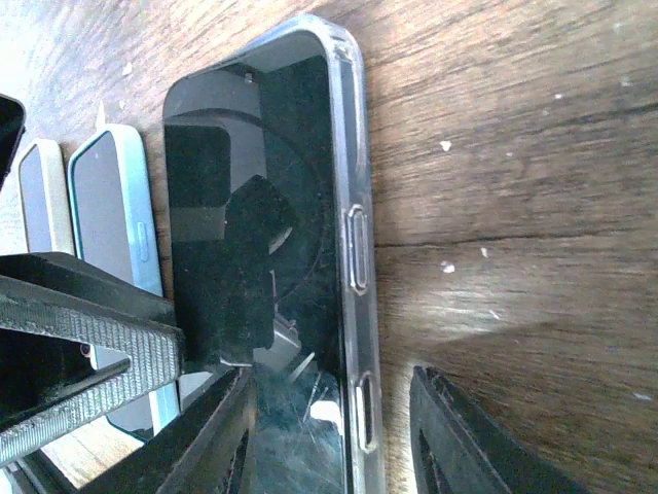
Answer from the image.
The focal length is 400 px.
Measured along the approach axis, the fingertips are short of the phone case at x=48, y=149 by seven inches.
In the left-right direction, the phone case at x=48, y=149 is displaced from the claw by seven inches left.
